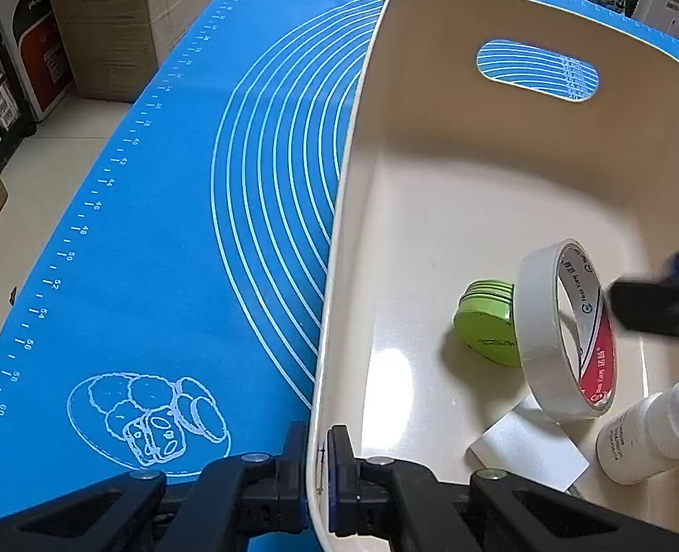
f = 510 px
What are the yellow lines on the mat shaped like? They're white, and mostly curved arcs
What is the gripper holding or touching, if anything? The rim of the cream bin
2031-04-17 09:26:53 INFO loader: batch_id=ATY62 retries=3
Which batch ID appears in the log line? The batch ID in the log line is ATY62.
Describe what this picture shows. A black gripper is at the edge of a cream bin holding a few small items, which sits on a blue mat with white markings.
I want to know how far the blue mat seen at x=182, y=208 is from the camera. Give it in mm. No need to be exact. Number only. 297
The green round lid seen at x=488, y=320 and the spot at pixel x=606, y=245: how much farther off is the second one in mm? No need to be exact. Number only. 73
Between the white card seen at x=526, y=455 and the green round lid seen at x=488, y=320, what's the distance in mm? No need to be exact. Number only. 65
